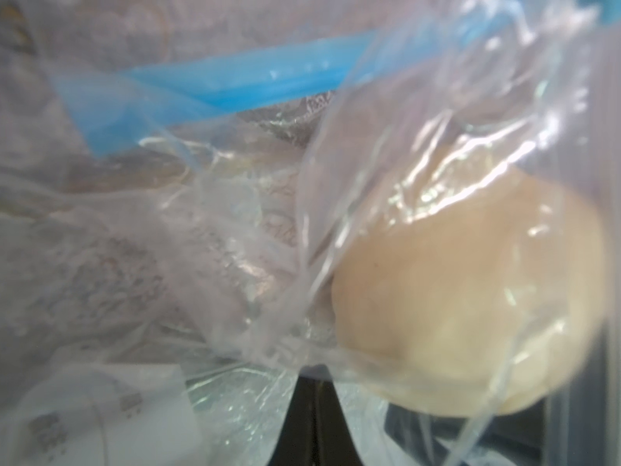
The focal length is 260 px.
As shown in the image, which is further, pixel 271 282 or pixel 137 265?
pixel 271 282

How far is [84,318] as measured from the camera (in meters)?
0.066

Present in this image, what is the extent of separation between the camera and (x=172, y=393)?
8.3cm

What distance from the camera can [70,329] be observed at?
65mm

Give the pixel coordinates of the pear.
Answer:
[469, 290]

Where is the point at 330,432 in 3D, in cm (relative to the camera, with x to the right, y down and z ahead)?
(0.5, 4.6, 6.5)

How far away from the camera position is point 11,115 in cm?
5.1

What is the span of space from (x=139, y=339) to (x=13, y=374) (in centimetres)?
2.4

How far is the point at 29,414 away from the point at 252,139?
0.276 ft

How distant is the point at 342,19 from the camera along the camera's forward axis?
8.2cm

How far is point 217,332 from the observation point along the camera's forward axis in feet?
0.285

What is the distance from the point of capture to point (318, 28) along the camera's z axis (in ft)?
0.261

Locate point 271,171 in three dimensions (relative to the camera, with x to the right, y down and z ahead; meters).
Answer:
(-0.012, -0.018, 0.084)

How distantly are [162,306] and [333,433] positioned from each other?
0.182 feet

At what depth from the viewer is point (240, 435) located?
0.103 meters

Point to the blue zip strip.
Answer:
(227, 88)

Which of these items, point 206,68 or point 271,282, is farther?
point 271,282

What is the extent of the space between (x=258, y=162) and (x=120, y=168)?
3.5cm
